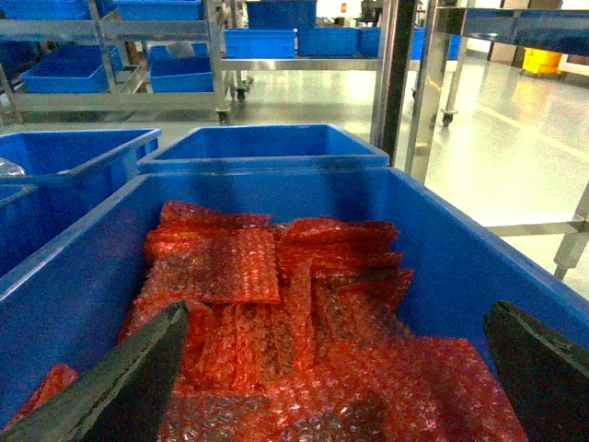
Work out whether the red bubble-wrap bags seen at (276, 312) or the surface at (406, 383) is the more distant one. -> The red bubble-wrap bags seen at (276, 312).
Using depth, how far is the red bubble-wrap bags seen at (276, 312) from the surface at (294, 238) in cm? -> 11.0 cm.
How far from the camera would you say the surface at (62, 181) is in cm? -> 48.3 cm.
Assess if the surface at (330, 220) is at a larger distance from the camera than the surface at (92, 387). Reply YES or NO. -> YES.
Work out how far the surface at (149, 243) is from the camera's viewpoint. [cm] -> 43.3 cm.
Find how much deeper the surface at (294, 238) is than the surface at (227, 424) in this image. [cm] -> 20.8 cm.
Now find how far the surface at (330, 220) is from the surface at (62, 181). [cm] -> 35.6 cm.
